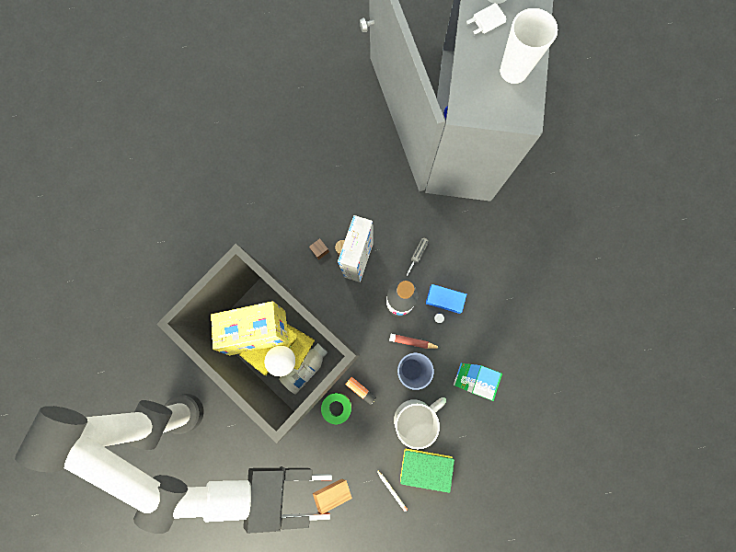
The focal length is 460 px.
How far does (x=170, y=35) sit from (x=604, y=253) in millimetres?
1184

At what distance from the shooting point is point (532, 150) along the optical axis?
109.5 cm

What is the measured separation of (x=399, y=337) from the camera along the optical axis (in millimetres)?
1012

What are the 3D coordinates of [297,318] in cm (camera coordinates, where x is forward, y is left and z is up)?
(103.5, 15.8, -9.6)

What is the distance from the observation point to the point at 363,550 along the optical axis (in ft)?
3.135

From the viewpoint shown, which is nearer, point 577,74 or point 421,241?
point 421,241

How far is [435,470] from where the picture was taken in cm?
95.6

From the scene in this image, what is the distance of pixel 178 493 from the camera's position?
29.58 inches

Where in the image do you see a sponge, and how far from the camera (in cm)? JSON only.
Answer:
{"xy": [427, 470], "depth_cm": 95.6}

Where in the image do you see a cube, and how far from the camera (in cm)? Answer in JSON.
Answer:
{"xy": [319, 248], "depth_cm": 103.2}

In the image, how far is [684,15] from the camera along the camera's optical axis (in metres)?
1.147

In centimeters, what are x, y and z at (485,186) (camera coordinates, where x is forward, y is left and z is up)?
(99.2, -25.3, 19.3)

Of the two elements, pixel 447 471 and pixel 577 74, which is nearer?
pixel 447 471

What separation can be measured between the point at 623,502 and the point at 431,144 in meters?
0.837

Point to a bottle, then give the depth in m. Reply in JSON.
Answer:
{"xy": [401, 298], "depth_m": 0.837}

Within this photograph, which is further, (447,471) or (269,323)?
(447,471)

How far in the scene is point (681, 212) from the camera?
1.063 metres

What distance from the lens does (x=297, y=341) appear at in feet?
3.091

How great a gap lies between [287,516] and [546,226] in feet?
2.679

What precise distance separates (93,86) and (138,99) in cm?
12.2
